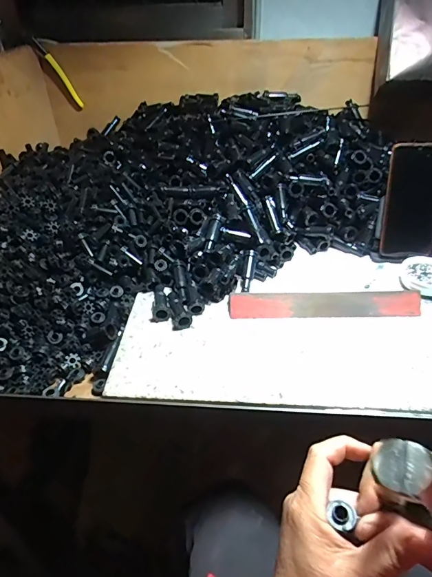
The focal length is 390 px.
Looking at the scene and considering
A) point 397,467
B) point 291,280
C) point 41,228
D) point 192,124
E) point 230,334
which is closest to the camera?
point 397,467

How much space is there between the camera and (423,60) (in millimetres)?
612

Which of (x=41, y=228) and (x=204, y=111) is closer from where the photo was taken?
(x=41, y=228)

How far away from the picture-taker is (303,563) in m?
0.24

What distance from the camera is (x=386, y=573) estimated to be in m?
0.22

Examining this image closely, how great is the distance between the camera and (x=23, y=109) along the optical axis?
72.4 cm

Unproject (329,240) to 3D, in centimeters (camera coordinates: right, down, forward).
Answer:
(19.1, -8.0, 66.0)

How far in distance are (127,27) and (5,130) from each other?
0.47 meters

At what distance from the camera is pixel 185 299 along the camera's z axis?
0.56m

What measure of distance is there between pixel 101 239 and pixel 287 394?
1.131 ft

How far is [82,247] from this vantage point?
58.4cm

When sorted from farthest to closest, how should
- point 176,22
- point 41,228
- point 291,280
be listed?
1. point 176,22
2. point 291,280
3. point 41,228

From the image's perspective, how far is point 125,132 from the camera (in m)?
0.76

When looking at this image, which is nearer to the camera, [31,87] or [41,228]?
[41,228]

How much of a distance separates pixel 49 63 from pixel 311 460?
85.7 cm

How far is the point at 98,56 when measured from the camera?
30.78 inches

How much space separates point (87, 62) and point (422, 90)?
628 millimetres

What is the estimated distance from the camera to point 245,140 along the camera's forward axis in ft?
2.34

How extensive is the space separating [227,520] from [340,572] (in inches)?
12.32

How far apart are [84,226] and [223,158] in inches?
10.76

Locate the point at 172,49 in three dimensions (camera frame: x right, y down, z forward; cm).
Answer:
(-8.3, -45.6, 75.1)

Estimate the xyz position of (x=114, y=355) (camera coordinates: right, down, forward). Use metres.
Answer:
(-0.127, 0.084, 0.492)

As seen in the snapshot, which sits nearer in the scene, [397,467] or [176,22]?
[397,467]
